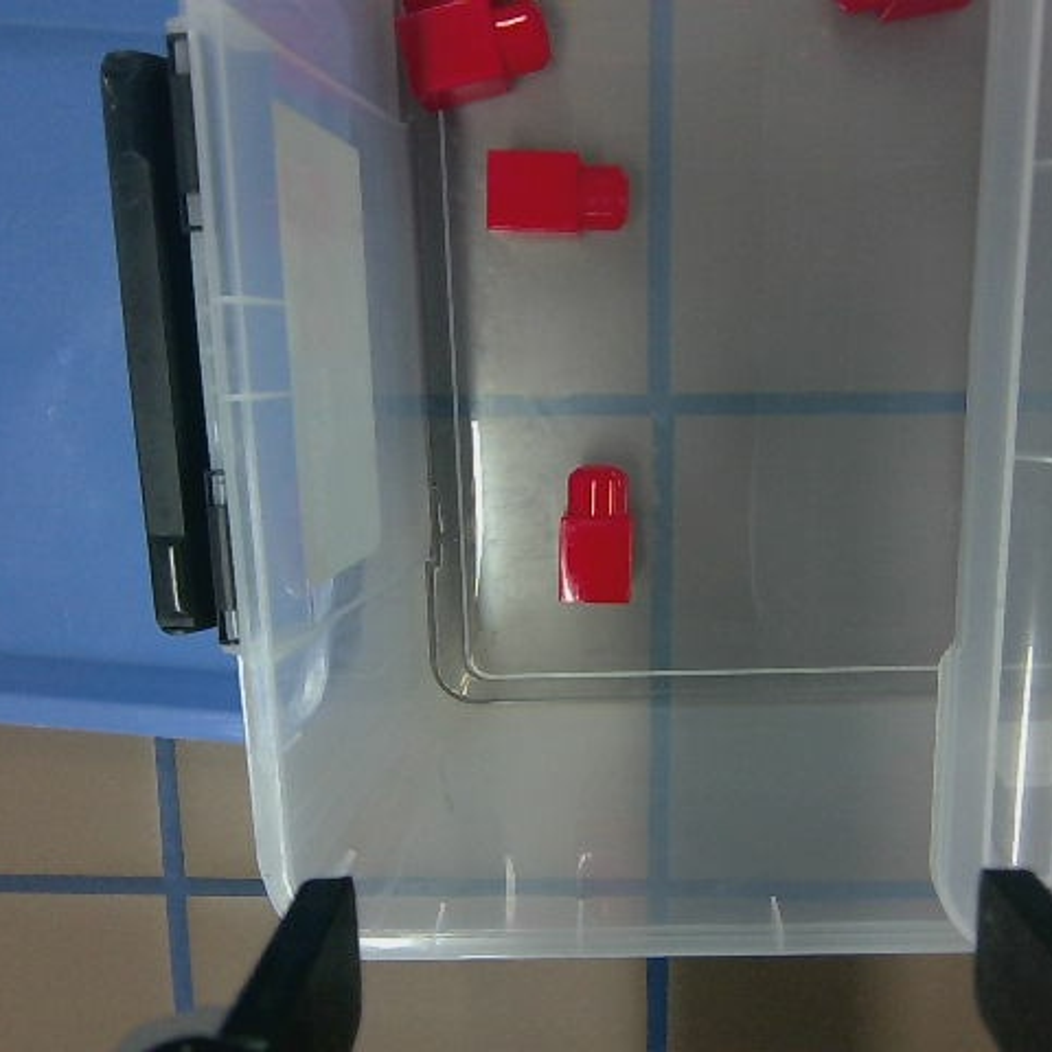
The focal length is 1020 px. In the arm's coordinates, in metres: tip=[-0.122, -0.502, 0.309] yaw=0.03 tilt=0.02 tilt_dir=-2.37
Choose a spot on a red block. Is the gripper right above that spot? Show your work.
Red block: at (599, 527)
Going straight down, the gripper lands at: (626, 581)
Error right in the image ~ -0.011 m
Error up in the image ~ 0.024 m
Image right, in the arm's axes = (cos(yaw), sin(yaw)) = (cos(0.03), sin(0.03)) = (1.000, 0.030)
Image up, in the arm's axes = (-sin(yaw), cos(yaw)) = (-0.030, 1.000)
Move = error right * image right + error up * image up = -0.011 * (1.000, 0.030) + 0.024 * (-0.030, 1.000) = (-0.012, 0.024) m
Target = tip + move = (-0.122, -0.502) + (-0.012, 0.024) = (-0.134, -0.478) m
Length of the move = sqrt((-0.012)**2 + 0.024**2) = 0.027 m
Lined up (within 0.02 m)? 0.027 >= 0.02, so no
